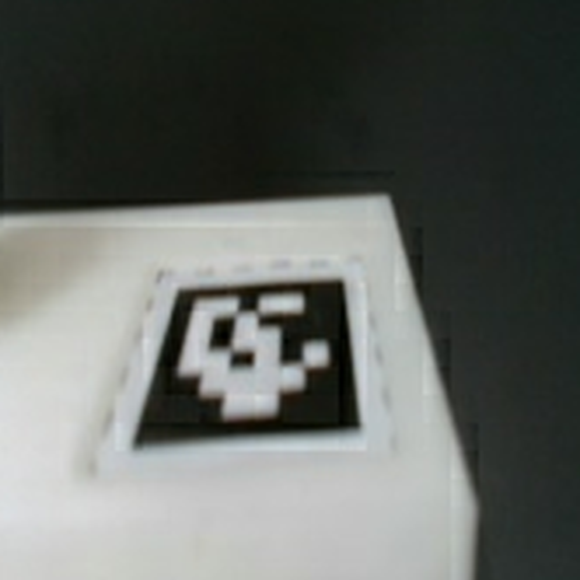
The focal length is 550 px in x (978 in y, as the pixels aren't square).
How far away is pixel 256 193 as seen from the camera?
0.13 metres

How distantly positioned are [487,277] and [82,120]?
98 mm

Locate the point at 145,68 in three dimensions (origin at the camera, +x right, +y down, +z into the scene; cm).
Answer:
(-3.2, -2.8, 12.4)

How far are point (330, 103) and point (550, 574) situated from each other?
3.78 inches

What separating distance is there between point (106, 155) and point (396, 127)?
0.219ft

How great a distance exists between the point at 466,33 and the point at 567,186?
0.03 meters

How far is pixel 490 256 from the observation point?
0.13 m

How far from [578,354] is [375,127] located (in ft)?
0.21

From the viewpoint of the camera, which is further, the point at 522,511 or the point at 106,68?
the point at 522,511

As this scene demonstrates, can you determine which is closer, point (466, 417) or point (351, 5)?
point (351, 5)

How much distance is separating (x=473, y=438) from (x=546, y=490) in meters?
0.02

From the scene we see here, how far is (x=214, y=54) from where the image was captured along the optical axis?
0.12m

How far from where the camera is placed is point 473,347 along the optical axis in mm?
138

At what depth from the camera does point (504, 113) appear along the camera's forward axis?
126 millimetres

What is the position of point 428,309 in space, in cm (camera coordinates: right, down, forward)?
(3.4, 0.3, 13.6)

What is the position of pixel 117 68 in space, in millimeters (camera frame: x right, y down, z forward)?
(-38, -28, 124)

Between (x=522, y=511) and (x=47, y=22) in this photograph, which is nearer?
(x=47, y=22)

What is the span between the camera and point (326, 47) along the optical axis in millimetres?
123

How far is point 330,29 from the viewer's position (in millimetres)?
122

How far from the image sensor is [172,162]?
0.421 feet

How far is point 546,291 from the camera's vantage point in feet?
0.44
